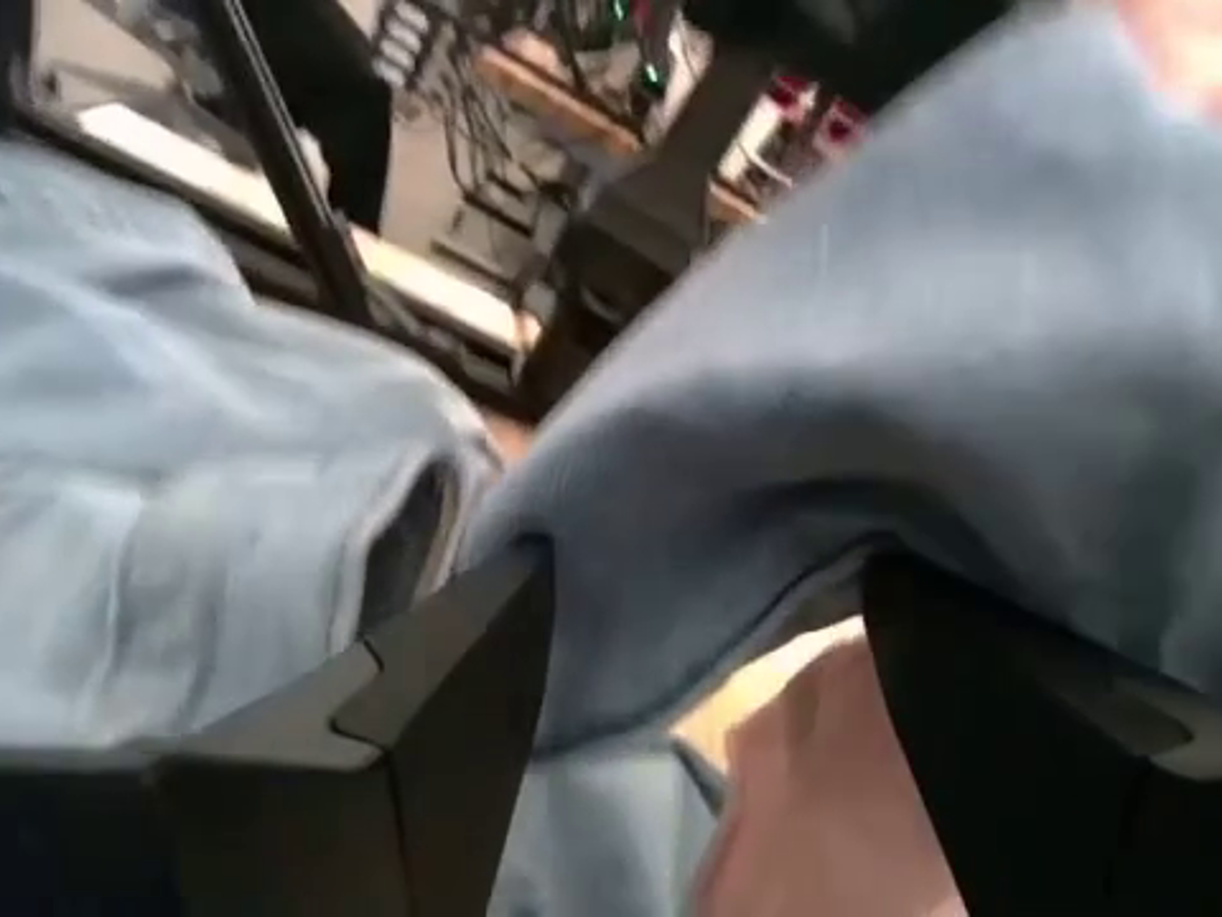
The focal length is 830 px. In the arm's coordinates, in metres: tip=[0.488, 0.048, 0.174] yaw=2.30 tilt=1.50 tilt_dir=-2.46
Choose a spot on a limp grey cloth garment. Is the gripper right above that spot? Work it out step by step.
Limp grey cloth garment: pixel (1050, 360)
Spot straight below the gripper: (709, 594)
Gap right in the picture ~ 0.008 m
Gap up in the picture ~ -0.015 m, after correcting for the viewing angle (in raw pixels, the point is above the landing spot)
Picture right, in the arm's axes = (cos(yaw), sin(yaw)) = (cos(2.30), sin(2.30)) = (-0.666, 0.746)
Picture up, in the arm's axes = (-sin(yaw), cos(yaw)) = (-0.746, -0.666)
Move = gap right * picture right + gap up * picture up = 0.008 * (-0.666, 0.746) + (-0.015) * (-0.746, -0.666) = (0.006, 0.016) m
Target = tip + move = (0.488, 0.048) + (0.006, 0.016) = (0.494, 0.064) m
Distance to move = sqrt(0.006**2 + 0.016**2) = 0.017 m
Lined up (within 0.02 m)? 0.017 < 0.02, so yes
